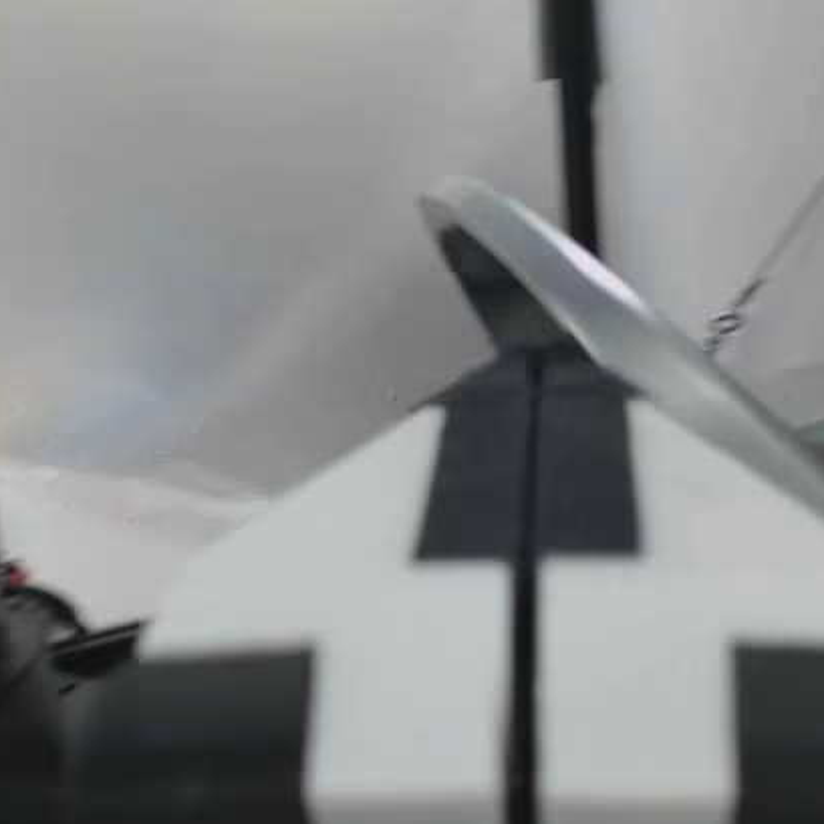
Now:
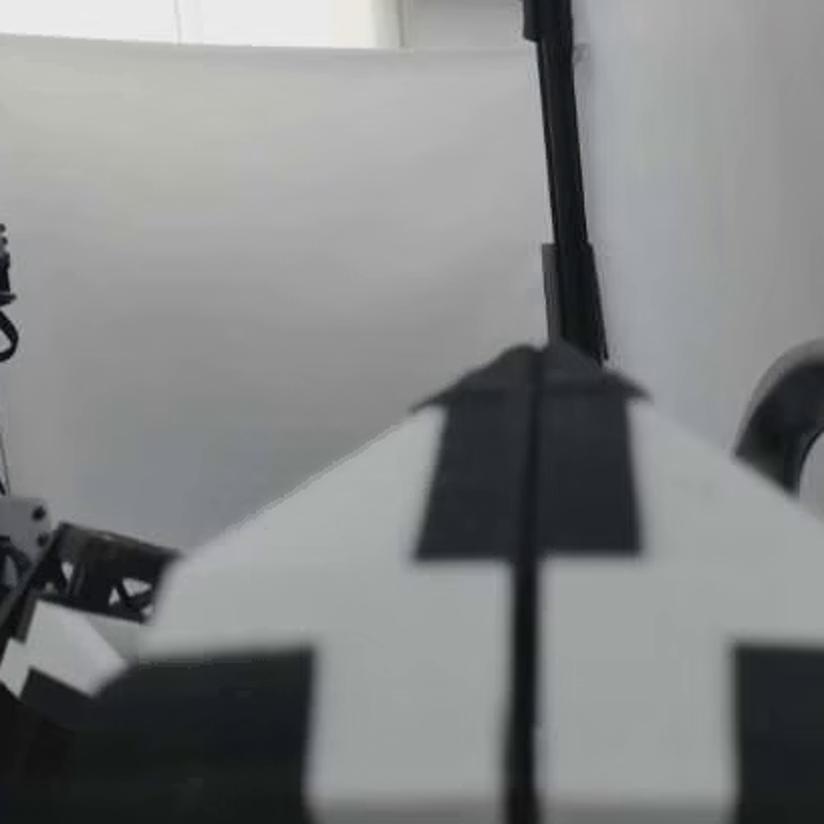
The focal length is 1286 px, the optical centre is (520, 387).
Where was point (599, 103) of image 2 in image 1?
out of view
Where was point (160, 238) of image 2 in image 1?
out of view
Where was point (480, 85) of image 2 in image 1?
out of view
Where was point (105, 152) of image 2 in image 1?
out of view
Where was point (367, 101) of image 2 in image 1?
out of view
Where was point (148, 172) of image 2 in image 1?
out of view
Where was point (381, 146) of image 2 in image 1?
out of view
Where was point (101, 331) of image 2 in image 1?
out of view
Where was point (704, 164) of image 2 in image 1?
out of view
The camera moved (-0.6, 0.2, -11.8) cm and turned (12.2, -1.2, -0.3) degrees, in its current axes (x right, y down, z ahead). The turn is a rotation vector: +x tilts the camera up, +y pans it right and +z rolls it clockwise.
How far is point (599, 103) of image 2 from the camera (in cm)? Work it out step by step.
In image 1: out of view, so can't triangulate
Estimated depth ≈ 88.5 cm
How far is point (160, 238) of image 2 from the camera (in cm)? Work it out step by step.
In image 1: out of view, so can't triangulate
Estimated depth ≈ 105.1 cm
